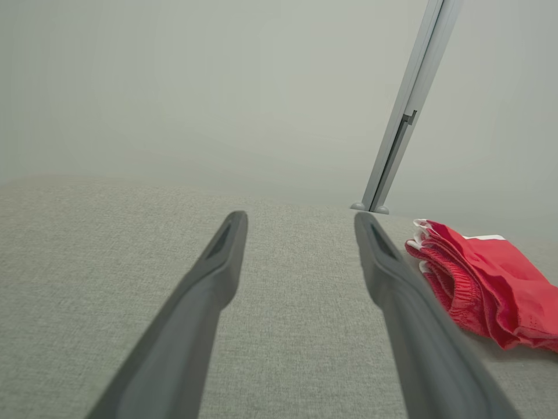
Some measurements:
farther of the point at (324, 307) and the point at (64, 362)	the point at (324, 307)
range to the point at (284, 81)	64 centimeters
depth reading for the point at (122, 290)	25 centimeters
the point at (122, 290) to the point at (324, 307) dist	17 centimeters
camera depth of the point at (240, 124)	69 centimeters
closer one (the point at (494, 249), the point at (403, 338))	the point at (403, 338)
